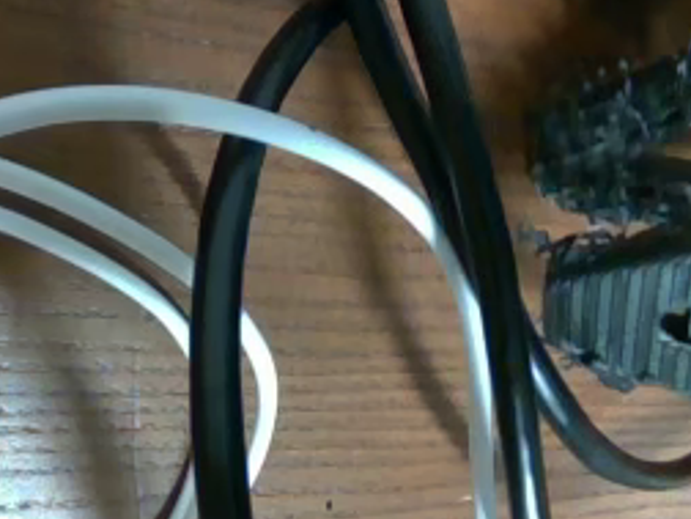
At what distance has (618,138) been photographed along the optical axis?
0.489 ft

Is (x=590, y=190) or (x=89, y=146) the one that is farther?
(x=590, y=190)

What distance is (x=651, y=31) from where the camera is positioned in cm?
16.5

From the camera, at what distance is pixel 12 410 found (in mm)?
122

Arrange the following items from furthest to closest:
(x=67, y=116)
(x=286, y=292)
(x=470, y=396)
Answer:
(x=470, y=396) → (x=286, y=292) → (x=67, y=116)

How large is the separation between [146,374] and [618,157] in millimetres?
83

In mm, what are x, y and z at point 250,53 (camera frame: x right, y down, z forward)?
(-14, -29, 128)

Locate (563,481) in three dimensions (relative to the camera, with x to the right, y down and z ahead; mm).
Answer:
(43, 45, 184)

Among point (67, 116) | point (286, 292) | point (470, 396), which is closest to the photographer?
point (67, 116)

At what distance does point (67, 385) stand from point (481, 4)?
0.09 meters

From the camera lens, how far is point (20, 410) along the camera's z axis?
0.404ft

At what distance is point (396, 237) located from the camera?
14.9cm

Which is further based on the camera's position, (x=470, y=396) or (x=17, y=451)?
(x=470, y=396)

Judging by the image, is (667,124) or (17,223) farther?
(667,124)

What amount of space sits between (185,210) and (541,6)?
0.07 m

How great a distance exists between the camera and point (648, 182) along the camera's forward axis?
0.15m

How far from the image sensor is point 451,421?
16.5 cm

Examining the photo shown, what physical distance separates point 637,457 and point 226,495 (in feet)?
0.46

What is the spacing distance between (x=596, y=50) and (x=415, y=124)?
69mm

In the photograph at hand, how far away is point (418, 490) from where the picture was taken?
0.542ft

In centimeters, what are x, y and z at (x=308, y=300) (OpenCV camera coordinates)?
(-0.6, 0.7, 14.3)

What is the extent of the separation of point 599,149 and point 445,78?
5.8cm

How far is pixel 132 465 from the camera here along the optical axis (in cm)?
13.4
